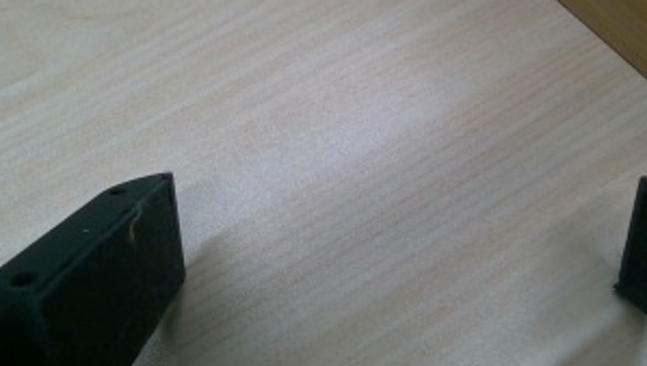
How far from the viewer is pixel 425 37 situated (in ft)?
0.406

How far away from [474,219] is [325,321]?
3.8 cm

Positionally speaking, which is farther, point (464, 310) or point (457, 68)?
point (457, 68)

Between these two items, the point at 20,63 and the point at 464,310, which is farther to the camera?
the point at 20,63

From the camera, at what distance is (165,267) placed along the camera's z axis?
0.275 ft

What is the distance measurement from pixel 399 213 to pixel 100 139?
0.244 feet

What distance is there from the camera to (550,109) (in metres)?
0.111

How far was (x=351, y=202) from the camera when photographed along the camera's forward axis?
0.345ft

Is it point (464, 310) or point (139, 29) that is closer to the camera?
point (464, 310)

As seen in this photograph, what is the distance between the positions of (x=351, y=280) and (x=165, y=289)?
36 millimetres

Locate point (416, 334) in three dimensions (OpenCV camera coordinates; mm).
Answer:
(18, 30, 92)

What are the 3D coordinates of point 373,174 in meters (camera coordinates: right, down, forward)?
(0.012, -0.002, 0.108)

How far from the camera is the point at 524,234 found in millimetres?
98

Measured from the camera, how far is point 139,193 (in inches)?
3.13

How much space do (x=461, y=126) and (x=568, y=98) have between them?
2.8cm

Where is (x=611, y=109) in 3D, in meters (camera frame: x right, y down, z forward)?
(0.071, -0.018, 0.109)

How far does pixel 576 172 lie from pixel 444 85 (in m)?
0.038

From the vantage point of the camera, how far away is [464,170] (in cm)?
10.6

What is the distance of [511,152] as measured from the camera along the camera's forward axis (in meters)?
0.107

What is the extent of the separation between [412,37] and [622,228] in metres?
0.069

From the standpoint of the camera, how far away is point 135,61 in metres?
0.128
